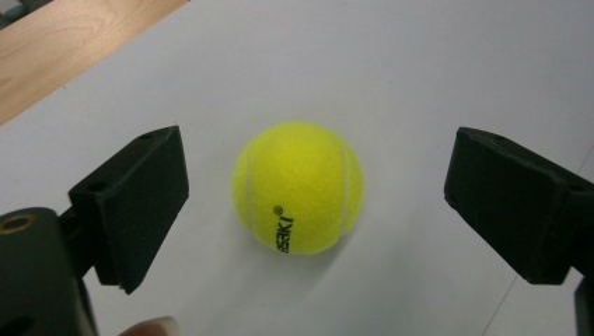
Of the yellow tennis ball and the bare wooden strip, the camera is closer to the yellow tennis ball.
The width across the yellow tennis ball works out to 6.1 centimeters.
